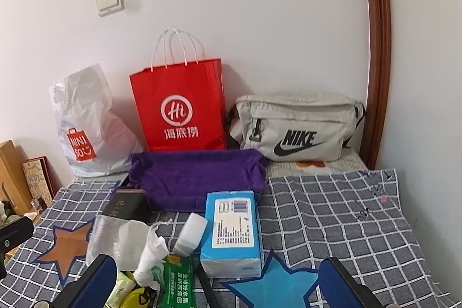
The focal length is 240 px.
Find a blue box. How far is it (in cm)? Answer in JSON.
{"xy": [231, 242], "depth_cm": 35.8}
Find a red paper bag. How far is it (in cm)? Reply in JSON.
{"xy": [179, 99], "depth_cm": 58.0}
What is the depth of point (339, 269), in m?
0.09
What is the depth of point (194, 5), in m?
0.52
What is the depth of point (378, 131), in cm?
64.9
